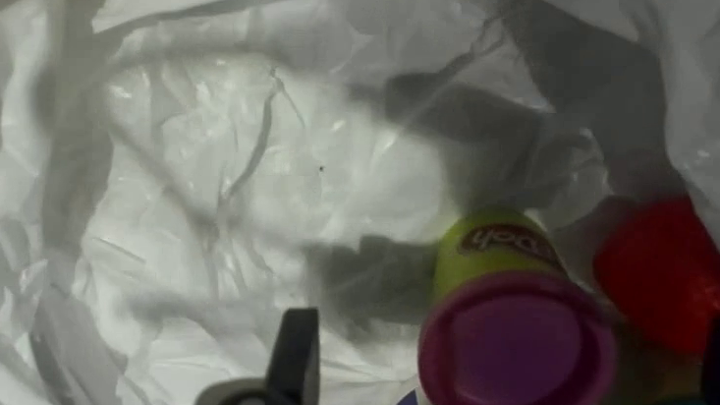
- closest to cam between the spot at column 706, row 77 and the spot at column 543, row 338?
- The spot at column 706, row 77 is nearer.
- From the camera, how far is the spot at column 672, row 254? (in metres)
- I'd say 0.192 m.
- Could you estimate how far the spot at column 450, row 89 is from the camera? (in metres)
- The camera is 0.207 m from the spot at column 450, row 89.
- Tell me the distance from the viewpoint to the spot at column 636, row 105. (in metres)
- Depth: 0.202 m.
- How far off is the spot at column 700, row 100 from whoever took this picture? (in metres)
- Around 0.146 m.
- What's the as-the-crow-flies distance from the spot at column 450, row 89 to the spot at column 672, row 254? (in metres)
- The distance is about 0.076 m.
